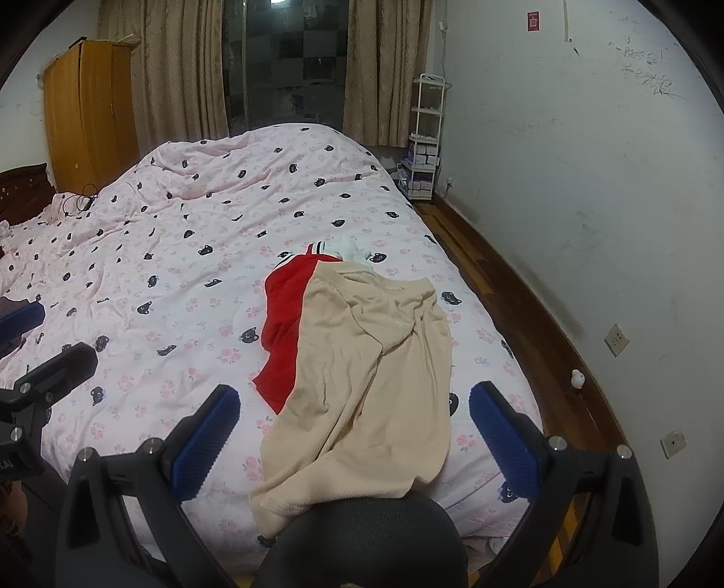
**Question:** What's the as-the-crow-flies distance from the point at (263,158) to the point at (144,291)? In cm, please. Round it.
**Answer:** 60 cm.

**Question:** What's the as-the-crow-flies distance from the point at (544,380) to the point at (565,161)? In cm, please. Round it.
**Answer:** 88 cm.

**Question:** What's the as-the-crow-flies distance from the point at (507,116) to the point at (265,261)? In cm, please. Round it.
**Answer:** 138 cm.

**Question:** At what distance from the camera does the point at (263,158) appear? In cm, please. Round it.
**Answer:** 81 cm.

